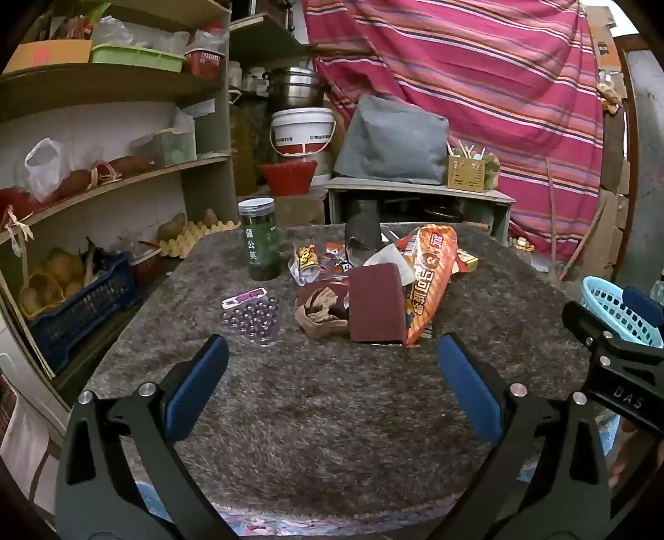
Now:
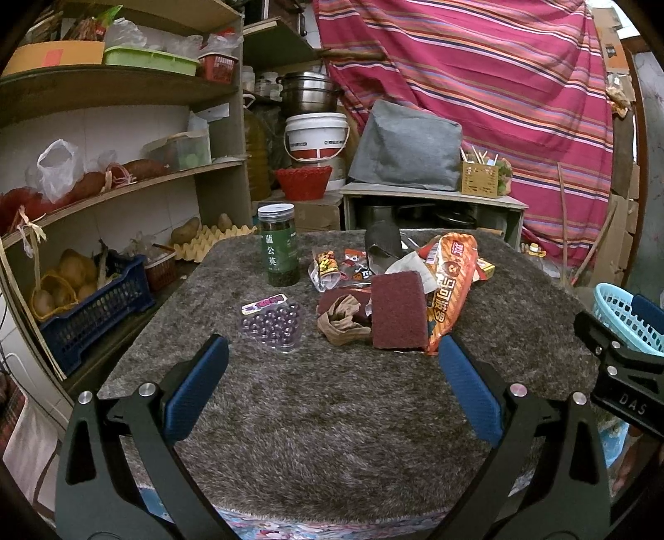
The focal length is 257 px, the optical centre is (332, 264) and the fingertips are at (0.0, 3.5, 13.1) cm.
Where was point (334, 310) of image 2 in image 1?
[311, 303]
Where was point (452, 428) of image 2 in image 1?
[429, 423]
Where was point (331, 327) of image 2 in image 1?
[308, 320]
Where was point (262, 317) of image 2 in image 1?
[241, 311]
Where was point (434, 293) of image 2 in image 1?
[412, 285]
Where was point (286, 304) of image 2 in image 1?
[265, 297]
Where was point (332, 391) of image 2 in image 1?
[308, 384]
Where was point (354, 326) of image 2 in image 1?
[331, 319]
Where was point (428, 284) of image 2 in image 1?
[406, 276]
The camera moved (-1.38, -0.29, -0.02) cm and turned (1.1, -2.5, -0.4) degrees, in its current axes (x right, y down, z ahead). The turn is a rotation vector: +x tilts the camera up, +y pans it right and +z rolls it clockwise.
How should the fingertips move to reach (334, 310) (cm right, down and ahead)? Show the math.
Match in image 1: (311, 303)
Lens distortion: small
Without the rotation = (311, 303) rotated by (-1.1, 2.5, 0.4) degrees = (322, 308)
Disparity in x = 322 - 334 = -12 px
Pixels from centre = 322 - 332 = -10 px
Depth = (focal length × move right - pixels from centre × move ahead) / disparity = (257 × (-1.38) - (-10) × (-0.02)) / (-12) = (-354.66 - 0.2) / (-12) = -354.86 / (-12) = 29.6 cm
Right of the camera = (x - centre x) × depth / focal length = (334 - 332) × 29.6 / 257 = 0.2 cm
Down from the camera = (y - centre y) × depth / focal length = (310 - 264) × 29.6 / 257 = 5.3 cm
From the fingertips = (right, down, depth) - fingertips = (0.2, 5.3, 29.6) - (0.0, 3.5, 13.1) = (0.2, 1.8, 16.5) cm
If I closed now, would that point be between the fingertips? no
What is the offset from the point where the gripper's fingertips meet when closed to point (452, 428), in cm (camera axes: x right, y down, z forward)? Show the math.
Match in image 1: (429, 423)
Lens distortion: too large to triangulate
Estimated depth ≈ 16.9 cm
Right of the camera ≈ 10.3 cm
Down from the camera ≈ 14.0 cm
From the fingertips = (right, down, depth) - fingertips = (10.3, 14.0, 16.9) - (0.0, 3.5, 13.1) = (10.3, 10.5, 3.8) cm
If I closed now, would that point be between the fingertips? no
